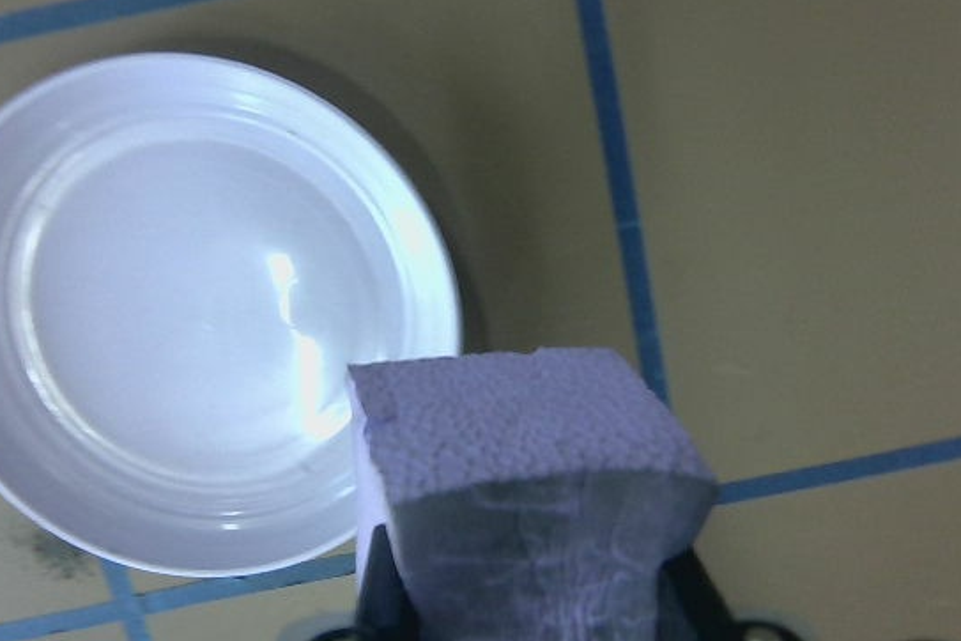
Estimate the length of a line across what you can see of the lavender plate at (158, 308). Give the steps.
Physical span ≈ 20.6 cm
Edges: (32, 522), (337, 78)
Span in the image = sqrt((337 - 32)^2 + (522 - 78)^2) = 539 px
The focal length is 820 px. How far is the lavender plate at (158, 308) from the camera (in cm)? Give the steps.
Depth = focal length * physical span / span in the image = 820 * 20.6 / 539 = 31.3 cm
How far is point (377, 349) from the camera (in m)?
0.327
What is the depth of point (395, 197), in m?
0.303
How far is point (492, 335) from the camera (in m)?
0.332
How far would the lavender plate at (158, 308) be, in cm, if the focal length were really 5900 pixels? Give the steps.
Depth = focal length * physical span / span in the image = 5900 * 20.6 / 539 = 225.5 cm
